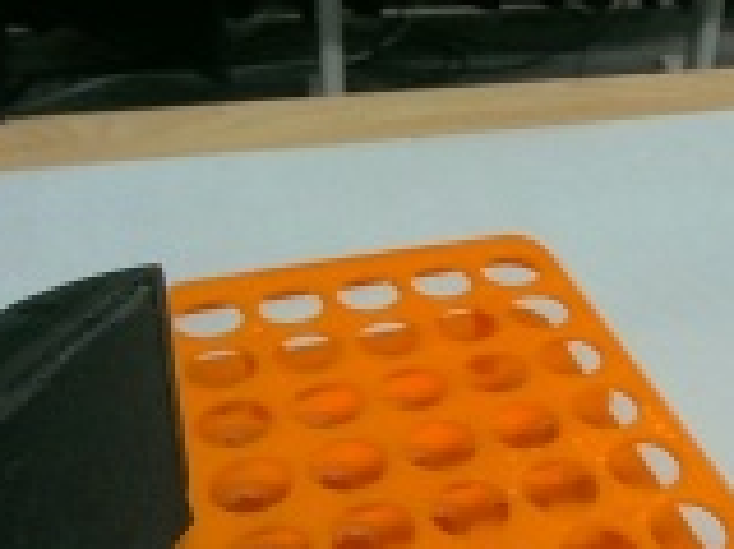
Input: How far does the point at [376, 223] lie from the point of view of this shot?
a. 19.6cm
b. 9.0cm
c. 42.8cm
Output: c
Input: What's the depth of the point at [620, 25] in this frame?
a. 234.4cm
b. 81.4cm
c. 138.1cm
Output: a
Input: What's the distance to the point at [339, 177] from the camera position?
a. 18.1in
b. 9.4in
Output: a
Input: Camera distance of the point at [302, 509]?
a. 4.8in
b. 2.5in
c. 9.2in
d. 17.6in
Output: c
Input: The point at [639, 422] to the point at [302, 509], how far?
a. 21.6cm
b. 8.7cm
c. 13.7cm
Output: b
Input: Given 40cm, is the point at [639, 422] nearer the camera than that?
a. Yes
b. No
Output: a
